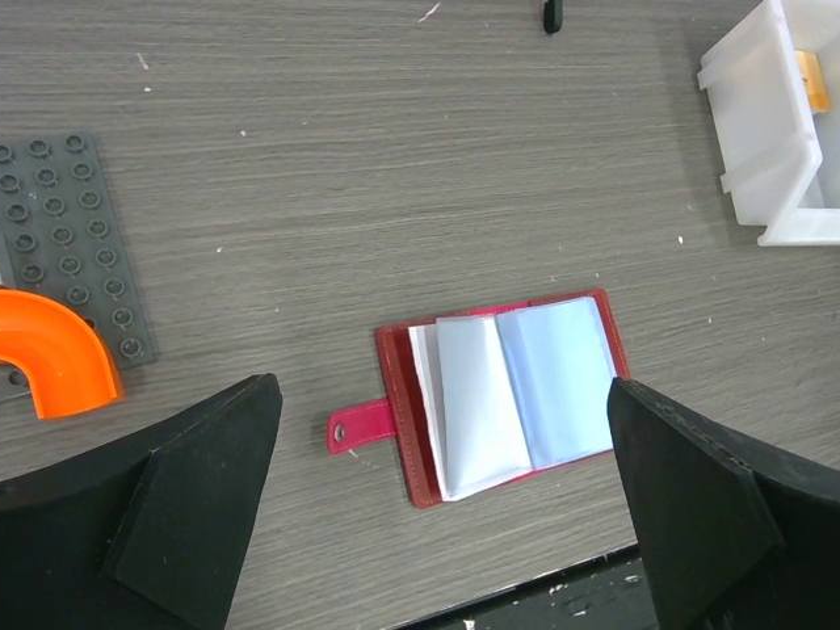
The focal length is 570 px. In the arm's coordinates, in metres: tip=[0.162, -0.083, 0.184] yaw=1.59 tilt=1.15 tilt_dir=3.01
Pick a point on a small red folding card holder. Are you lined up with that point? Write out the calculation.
Small red folding card holder: at (385, 419)
Where the gripper would land if lowered vertically: (347, 425)
Error right in the picture ≈ 0.021 m
Error up in the picture ≈ 0.005 m
Picture right, in the arm's axes = (cos(yaw), sin(yaw)) = (cos(1.59), sin(1.59)) = (-0.019, 1.000)
Picture up, in the arm's axes = (-sin(yaw), cos(yaw)) = (-1.000, -0.019)
Move = error right × picture right + error up × picture up = 0.021 × (-0.019, 1.000) + 0.005 × (-1.000, -0.019) = (-0.005, 0.021) m
Goal = tip + move = (0.162, -0.083) + (-0.005, 0.021) = (0.157, -0.062) m
Length of the move = √((-0.005)² + 0.021²) = 0.022 m
Lined up (within 0.02 m)? 0.022 ≥ 0.02, so no
